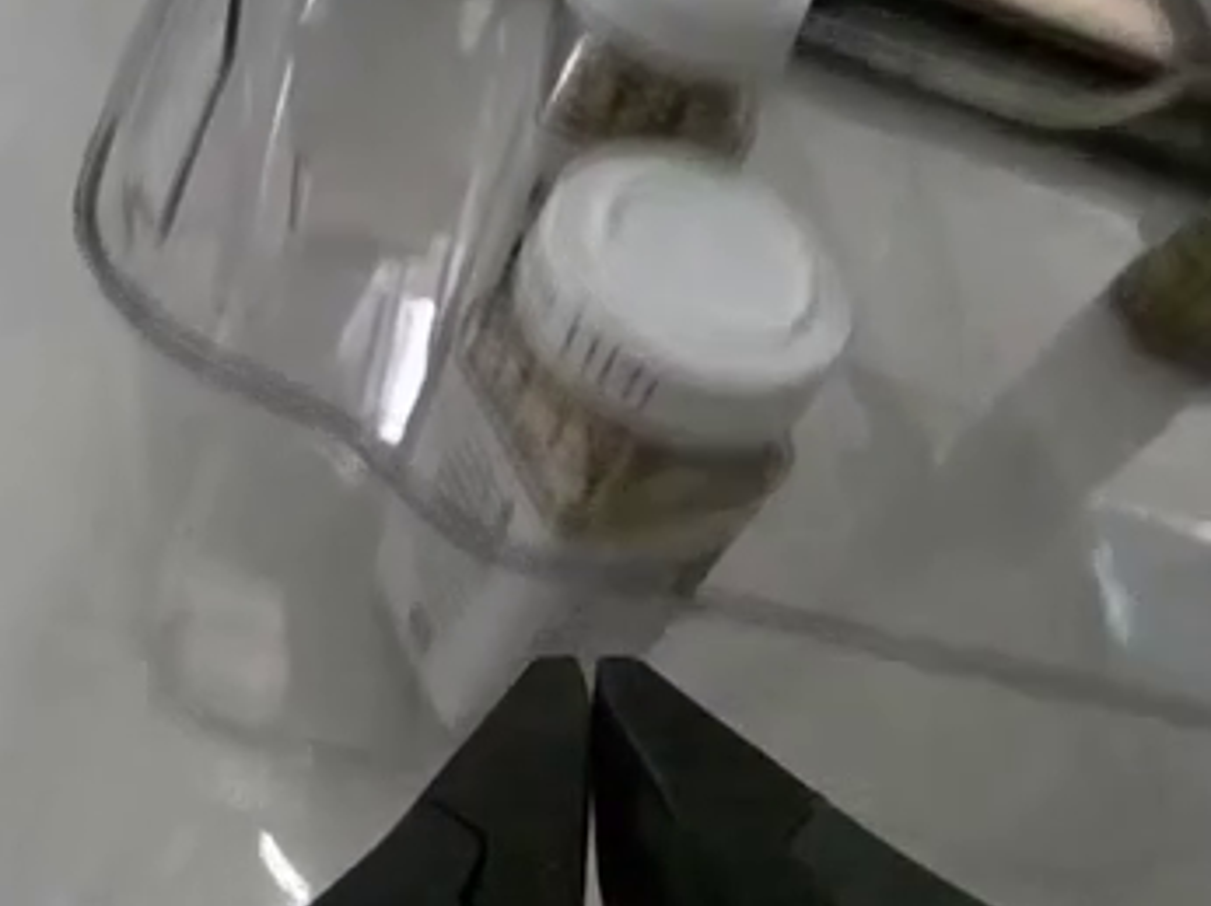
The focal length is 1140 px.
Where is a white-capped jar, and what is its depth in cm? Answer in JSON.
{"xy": [635, 379], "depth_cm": 14.1}
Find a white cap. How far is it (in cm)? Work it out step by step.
Position in the image: (680, 313)
Edge pixels: (542, 207), (813, 387)
Apparent size = √((813 − 542)² + (387 − 207)²) = 325 px
Actual size ≈ 4.3 cm
Depth = focal length × actual size ÷ apparent size = 1140 × 4.3 ÷ 325 = 15.1 cm
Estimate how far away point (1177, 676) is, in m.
0.284
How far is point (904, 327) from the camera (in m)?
0.339
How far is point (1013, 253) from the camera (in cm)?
38.0
